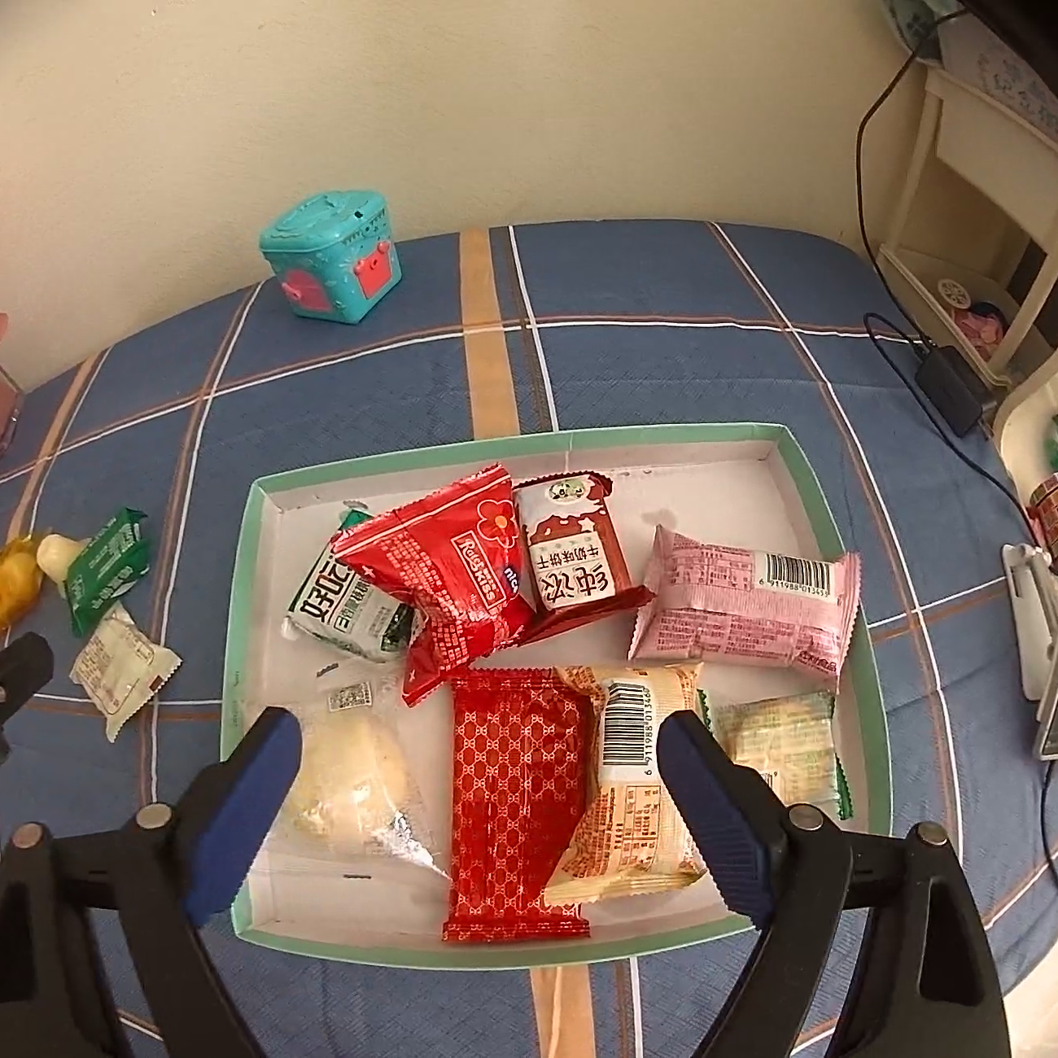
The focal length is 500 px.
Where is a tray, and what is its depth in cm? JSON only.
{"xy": [730, 483], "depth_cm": 24.4}
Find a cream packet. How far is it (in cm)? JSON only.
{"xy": [120, 666], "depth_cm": 22.8}
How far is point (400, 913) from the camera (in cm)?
18.3
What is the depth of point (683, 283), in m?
0.313
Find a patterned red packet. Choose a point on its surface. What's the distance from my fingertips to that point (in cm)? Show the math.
Where the fingertips would meet: at (478, 711), depth ≈ 12.9 cm
Patterned red packet: at (445, 553), depth ≈ 17.4 cm
Forward = object depth − fingertip depth = 17.4 − 12.9 = 4.5 cm
Right of the fingertips ≈ -1.1 cm
Down from the fingertips ≈ -4.4 cm
Total distance = √(forward² + right² + down²) = √(4.5² + (-1.1)² + (-4.4)²) = 6.4 cm
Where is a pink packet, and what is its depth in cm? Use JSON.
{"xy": [720, 604], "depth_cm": 18.6}
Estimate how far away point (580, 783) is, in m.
0.188
